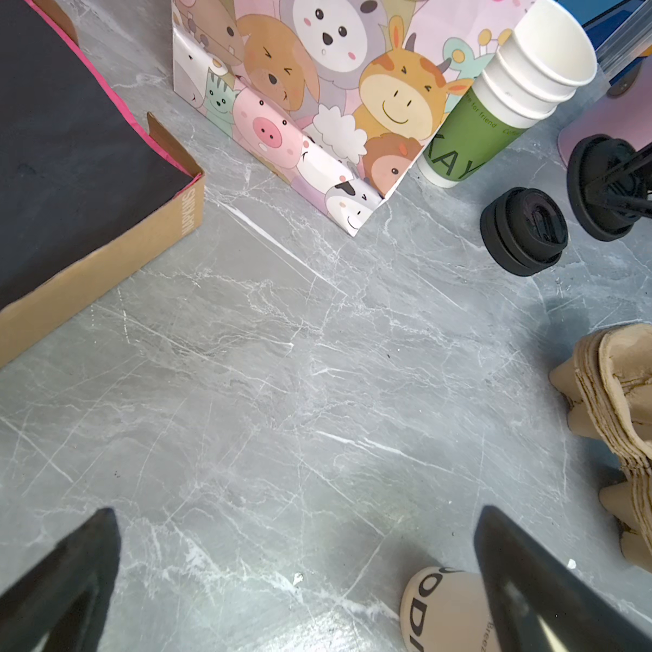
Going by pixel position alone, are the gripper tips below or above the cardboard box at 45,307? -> Below.
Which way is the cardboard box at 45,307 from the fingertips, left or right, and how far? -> 15.0 cm left.
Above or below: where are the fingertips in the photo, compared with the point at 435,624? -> Above.
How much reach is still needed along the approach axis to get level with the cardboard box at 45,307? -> ~13.3 cm.
